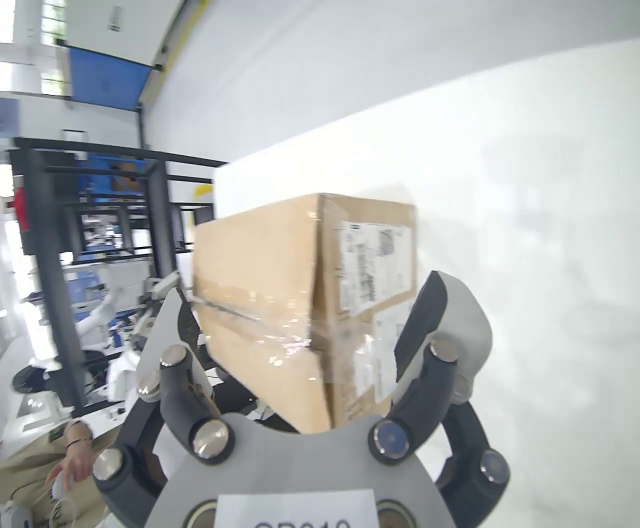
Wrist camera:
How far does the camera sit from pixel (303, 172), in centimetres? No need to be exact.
43 cm.
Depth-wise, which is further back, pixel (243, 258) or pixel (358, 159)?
Pixel (358, 159).
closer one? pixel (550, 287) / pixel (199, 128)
Pixel (550, 287).
